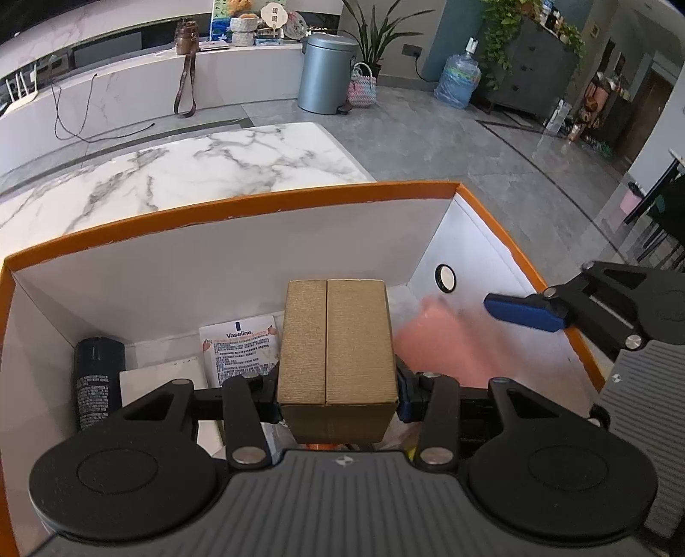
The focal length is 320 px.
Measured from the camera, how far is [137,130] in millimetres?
1130

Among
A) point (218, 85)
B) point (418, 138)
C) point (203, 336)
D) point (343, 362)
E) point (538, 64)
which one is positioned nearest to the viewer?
point (343, 362)

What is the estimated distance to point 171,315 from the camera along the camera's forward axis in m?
0.198

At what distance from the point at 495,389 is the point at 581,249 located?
5.257 ft

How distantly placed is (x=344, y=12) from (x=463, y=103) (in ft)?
3.768

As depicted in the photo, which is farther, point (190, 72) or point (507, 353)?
point (190, 72)

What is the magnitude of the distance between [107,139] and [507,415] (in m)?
1.677

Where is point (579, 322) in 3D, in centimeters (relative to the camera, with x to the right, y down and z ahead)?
(11.2, 1.8, 12.1)

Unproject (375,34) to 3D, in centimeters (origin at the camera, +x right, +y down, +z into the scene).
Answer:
(18.8, -147.1, 144.2)

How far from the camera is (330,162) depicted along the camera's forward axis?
407mm

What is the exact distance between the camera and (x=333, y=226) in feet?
0.636

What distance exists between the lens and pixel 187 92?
3.932ft

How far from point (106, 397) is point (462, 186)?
0.897 feet

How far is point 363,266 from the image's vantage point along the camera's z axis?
0.243m

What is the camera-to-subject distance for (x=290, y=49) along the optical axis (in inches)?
49.90

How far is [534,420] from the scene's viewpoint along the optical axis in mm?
64

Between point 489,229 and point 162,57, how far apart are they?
163.1cm

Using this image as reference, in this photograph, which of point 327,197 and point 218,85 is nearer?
point 327,197

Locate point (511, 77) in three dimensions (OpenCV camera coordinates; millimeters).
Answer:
(1375, -1707, 1941)

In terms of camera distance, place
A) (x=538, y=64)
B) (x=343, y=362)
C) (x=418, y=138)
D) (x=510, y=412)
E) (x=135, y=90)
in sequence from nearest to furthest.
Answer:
(x=510, y=412)
(x=343, y=362)
(x=135, y=90)
(x=418, y=138)
(x=538, y=64)

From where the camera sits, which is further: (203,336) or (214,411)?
(203,336)

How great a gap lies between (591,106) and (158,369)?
5282mm

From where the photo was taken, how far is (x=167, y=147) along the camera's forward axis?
373 millimetres
